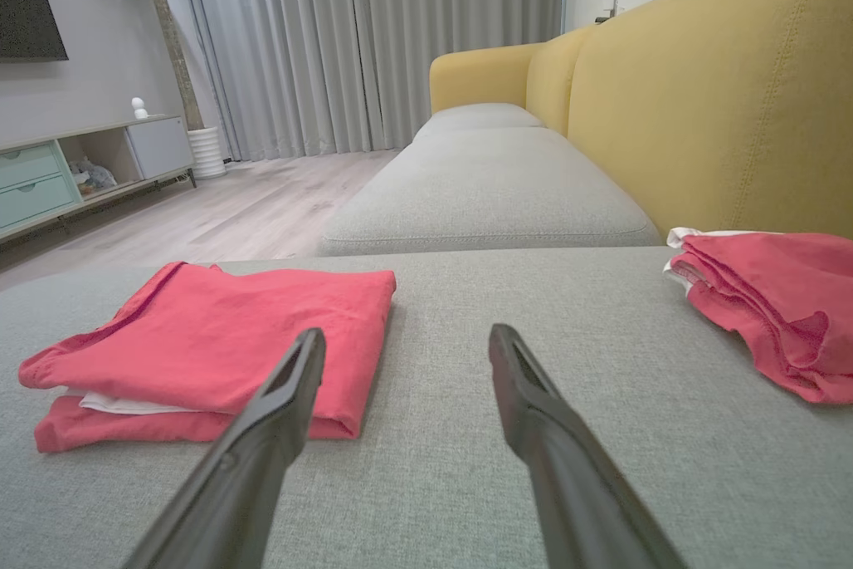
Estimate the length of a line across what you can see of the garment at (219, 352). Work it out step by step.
Actual size ≈ 22.4 cm
Opposite edges: (26, 361), (381, 345)
Size in the image = sqrt((381 - 26)^2 + (361 - 345)^2) = 355 px
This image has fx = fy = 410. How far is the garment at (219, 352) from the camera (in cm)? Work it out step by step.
Depth = focal length * actual size / size in the image = 410 * 22.4 / 355 = 25.9 cm
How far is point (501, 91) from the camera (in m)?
2.494
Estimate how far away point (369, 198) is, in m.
0.776
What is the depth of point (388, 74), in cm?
334.6
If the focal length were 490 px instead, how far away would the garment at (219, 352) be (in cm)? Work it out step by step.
Depth = focal length * actual size / size in the image = 490 * 22.4 / 355 = 30.9 cm
